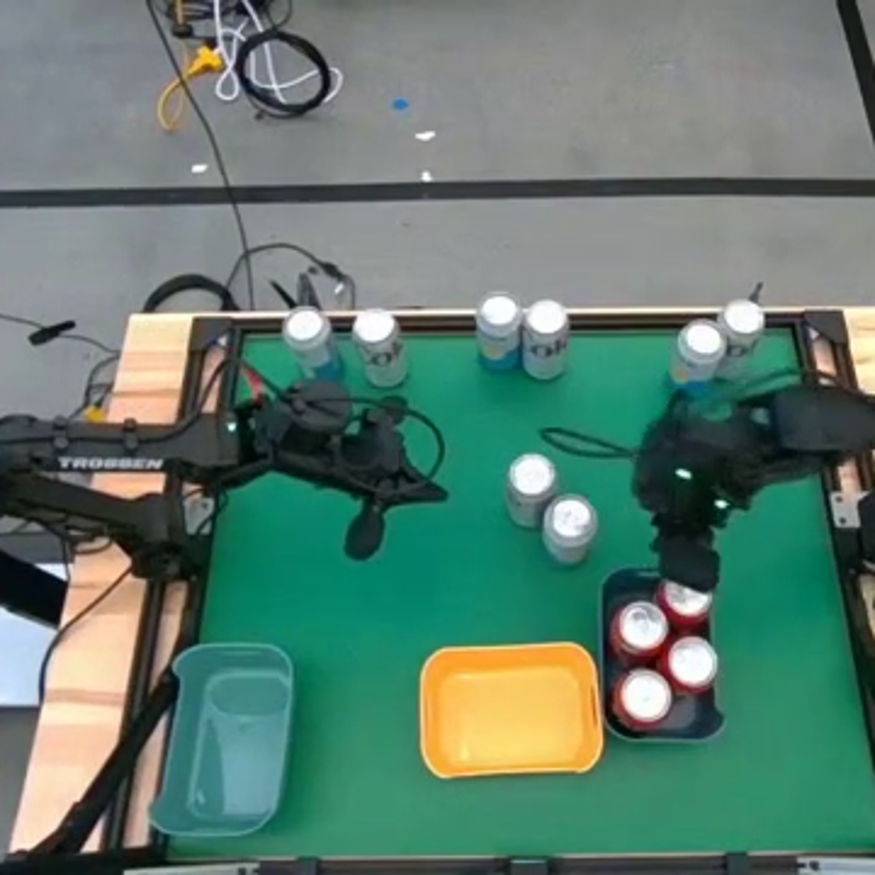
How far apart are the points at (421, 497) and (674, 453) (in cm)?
32.4
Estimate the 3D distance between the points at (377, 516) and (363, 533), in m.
0.02
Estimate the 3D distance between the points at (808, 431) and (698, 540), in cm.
17.9
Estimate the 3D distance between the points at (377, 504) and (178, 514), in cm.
26.2
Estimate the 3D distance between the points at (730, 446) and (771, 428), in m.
0.04
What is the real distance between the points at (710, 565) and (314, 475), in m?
0.42
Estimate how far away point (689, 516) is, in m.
0.79
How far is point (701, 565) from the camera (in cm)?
75.6
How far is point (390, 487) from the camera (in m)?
0.85
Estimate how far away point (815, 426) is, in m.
0.65
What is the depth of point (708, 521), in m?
0.78
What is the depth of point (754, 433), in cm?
69.0
